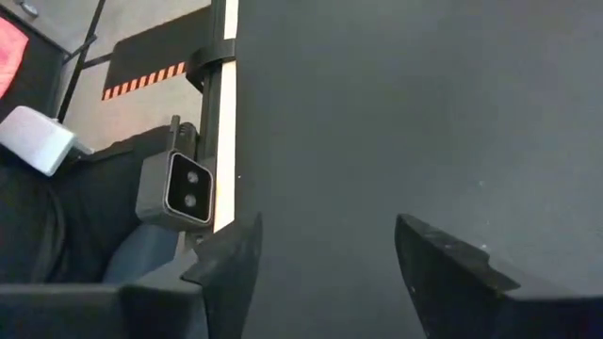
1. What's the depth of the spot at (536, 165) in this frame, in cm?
18 cm
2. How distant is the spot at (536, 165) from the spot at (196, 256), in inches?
8 in
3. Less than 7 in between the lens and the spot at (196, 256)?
yes
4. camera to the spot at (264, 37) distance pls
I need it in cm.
30 cm
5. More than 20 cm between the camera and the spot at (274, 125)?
yes
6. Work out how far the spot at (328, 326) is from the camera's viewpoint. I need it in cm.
18 cm
